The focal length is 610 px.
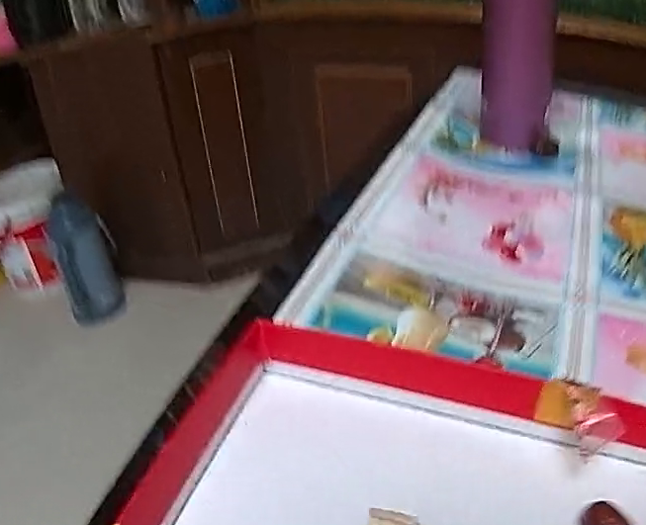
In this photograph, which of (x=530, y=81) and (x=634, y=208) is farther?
(x=530, y=81)

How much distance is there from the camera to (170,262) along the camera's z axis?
65.39 inches

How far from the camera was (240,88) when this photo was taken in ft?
4.713

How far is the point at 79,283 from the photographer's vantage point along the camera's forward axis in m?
1.533

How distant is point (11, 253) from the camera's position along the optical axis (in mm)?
1660

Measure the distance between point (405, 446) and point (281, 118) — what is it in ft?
4.371

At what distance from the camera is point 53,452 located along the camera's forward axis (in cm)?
121.3

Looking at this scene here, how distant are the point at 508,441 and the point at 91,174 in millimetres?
1540

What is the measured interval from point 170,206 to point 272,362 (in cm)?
134.6

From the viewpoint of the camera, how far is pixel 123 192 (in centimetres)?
157.2

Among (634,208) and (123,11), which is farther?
(123,11)

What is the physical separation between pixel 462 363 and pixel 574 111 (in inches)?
17.77

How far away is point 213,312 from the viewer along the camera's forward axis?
5.211 feet

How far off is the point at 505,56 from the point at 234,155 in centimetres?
112.3

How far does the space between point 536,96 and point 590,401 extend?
0.336 metres

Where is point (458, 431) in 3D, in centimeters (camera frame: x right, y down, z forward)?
(5.7, 6.9, 24.1)

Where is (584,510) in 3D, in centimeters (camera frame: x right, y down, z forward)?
(9.7, 8.7, 19.5)

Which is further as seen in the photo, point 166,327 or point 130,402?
point 166,327

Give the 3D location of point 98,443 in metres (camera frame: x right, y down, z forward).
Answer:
(-0.497, 0.379, 1.229)

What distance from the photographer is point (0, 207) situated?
1641 millimetres

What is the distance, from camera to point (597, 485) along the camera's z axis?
0.214 meters

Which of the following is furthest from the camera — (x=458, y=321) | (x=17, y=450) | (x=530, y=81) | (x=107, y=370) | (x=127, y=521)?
(x=107, y=370)

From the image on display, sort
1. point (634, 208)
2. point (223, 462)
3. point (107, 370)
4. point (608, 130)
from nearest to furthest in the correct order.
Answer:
point (223, 462), point (634, 208), point (608, 130), point (107, 370)
